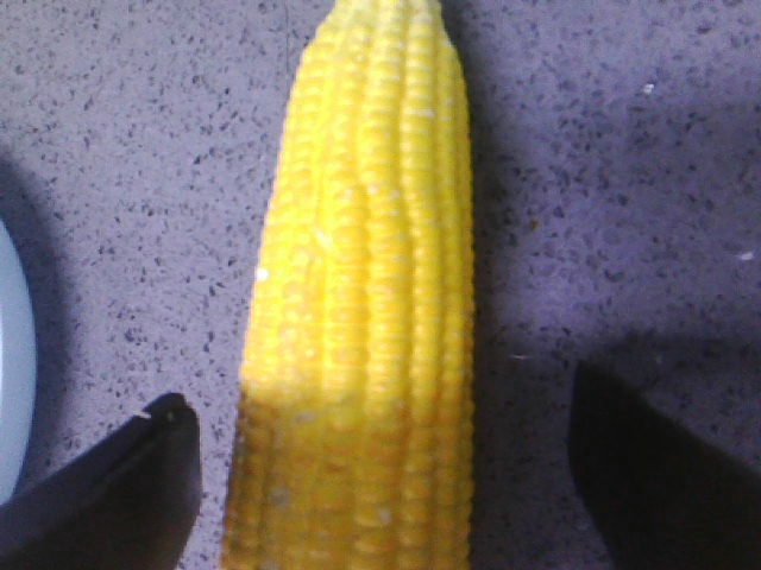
[request] To set a cup down right next to the plate at pixel (17, 424), which side of the image should it go on, left or right?
[A] right [B] left
[reply] [B] left
[request] For the shortest reach from an image edge to the plate at pixel (17, 424), should the arm enter from the left or right edge?
[A] right [B] left
[reply] [B] left
